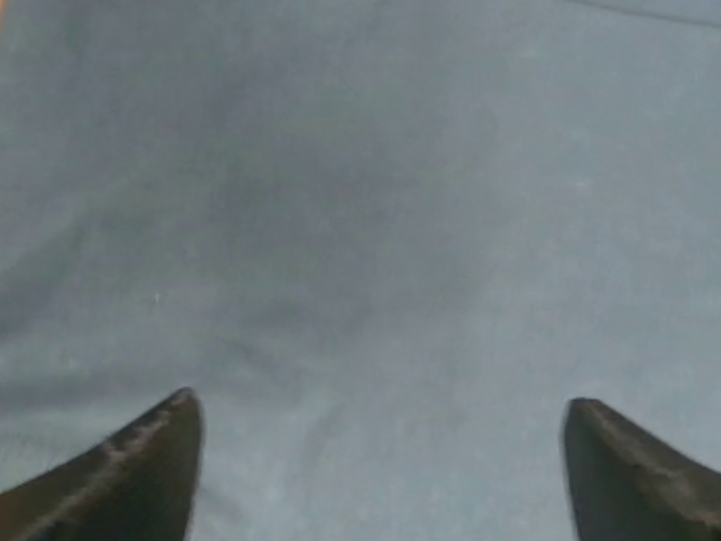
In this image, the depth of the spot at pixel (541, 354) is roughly 21.8 cm.
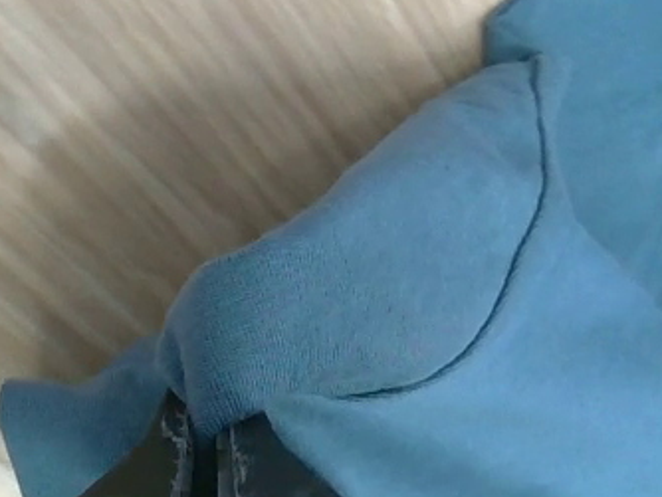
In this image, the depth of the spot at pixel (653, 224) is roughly 26.8 cm.
